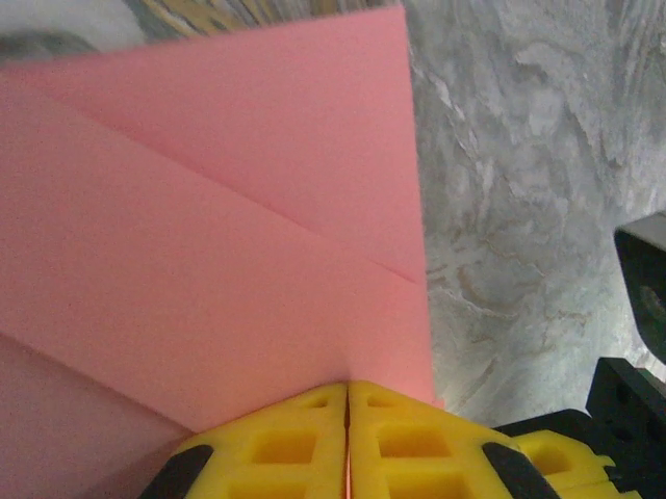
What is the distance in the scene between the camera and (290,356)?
0.079 meters

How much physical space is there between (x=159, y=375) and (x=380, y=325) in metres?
0.049

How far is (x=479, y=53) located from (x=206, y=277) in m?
0.085

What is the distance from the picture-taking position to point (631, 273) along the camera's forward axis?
11.0cm

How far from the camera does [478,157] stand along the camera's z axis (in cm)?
11.0

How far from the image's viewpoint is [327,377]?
0.285 ft

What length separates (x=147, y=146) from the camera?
5.5cm

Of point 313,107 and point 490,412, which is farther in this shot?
point 490,412

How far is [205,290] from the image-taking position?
2.54 inches

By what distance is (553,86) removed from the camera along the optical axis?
130 mm

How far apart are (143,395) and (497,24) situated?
114 millimetres

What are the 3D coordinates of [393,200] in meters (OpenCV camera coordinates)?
(0.012, -0.011, 0.088)

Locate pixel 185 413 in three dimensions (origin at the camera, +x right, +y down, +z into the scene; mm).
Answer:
(-25, 27, 67)

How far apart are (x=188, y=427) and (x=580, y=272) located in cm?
18.3

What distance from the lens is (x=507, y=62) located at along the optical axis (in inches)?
4.31

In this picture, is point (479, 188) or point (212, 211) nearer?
point (212, 211)

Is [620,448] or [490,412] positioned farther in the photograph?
[490,412]

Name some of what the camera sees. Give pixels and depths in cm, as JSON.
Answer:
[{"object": "creased salmon-pink paper sheet", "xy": [208, 260], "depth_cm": 6.4}]
